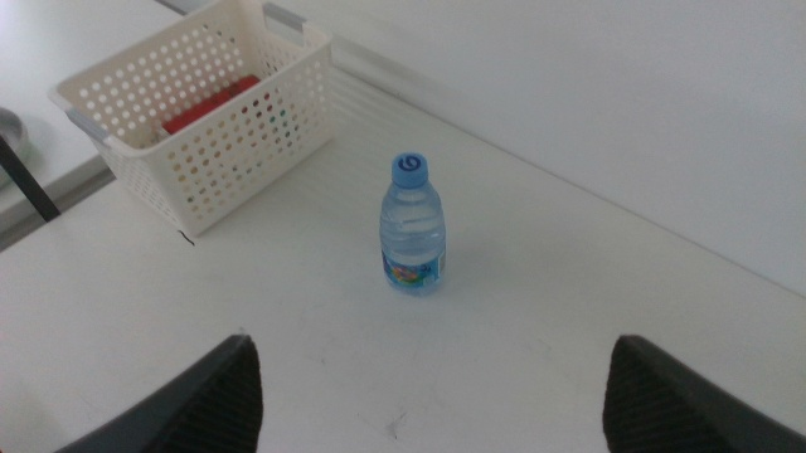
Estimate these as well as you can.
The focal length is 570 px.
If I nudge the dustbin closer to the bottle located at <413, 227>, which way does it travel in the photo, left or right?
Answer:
right
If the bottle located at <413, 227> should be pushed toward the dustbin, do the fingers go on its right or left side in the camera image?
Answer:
right
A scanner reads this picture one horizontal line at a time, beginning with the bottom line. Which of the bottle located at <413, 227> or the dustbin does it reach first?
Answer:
the bottle
